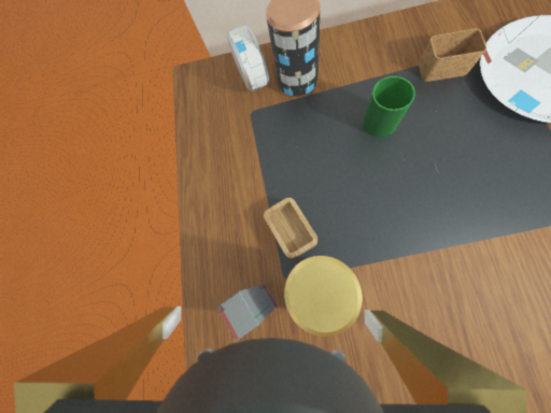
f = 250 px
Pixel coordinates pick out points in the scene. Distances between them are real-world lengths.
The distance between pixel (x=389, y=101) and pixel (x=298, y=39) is 156 millimetres.
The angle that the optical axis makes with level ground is 73 degrees.
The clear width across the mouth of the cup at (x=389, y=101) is 47 millimetres.
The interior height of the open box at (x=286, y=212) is 17 millimetres.
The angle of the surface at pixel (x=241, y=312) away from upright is 90 degrees.
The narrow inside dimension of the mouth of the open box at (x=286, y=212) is 36 millimetres.
